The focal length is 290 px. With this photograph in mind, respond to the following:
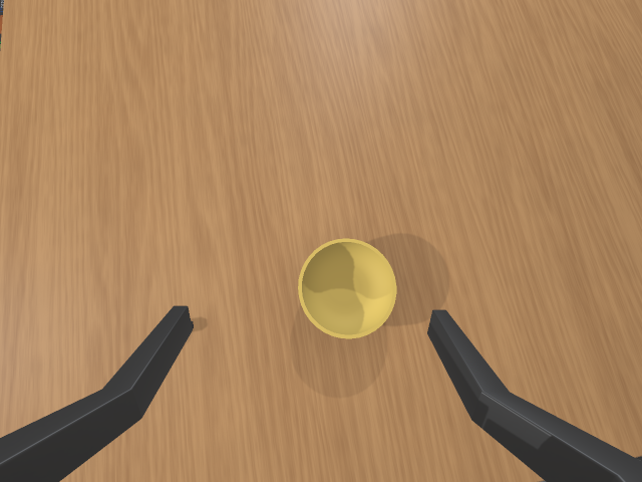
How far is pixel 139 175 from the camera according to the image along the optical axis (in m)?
0.272

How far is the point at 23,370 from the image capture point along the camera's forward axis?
0.757 feet

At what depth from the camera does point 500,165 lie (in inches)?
11.62

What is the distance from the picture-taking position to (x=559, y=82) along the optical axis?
1.057 ft

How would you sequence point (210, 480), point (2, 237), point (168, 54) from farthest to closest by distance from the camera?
point (168, 54), point (2, 237), point (210, 480)

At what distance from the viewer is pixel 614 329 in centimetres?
26.4

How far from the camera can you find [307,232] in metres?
0.269

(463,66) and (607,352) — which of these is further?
(463,66)

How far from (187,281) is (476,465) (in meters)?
0.288

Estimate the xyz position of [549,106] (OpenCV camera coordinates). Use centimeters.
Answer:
(25.1, -14.8, 31.4)

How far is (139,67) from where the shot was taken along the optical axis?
298 mm

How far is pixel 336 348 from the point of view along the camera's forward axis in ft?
0.811

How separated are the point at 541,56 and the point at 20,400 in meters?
0.606

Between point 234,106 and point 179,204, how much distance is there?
0.115m

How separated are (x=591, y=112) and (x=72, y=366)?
0.564 m

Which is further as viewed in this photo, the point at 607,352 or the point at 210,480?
the point at 607,352

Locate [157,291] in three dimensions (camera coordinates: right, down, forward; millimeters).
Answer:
(-143, 44, 250)
